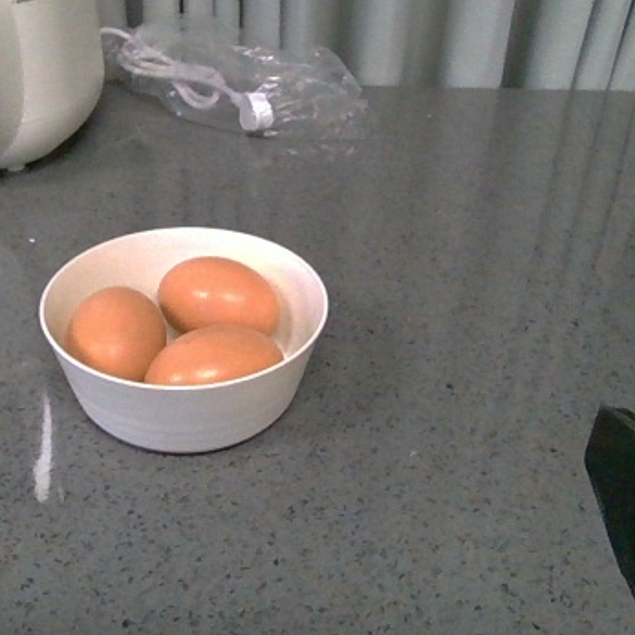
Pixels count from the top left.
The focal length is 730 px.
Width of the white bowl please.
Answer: 109 mm.
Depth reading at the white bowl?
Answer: 273 mm.
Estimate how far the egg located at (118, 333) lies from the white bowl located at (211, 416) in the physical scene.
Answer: 53 mm.
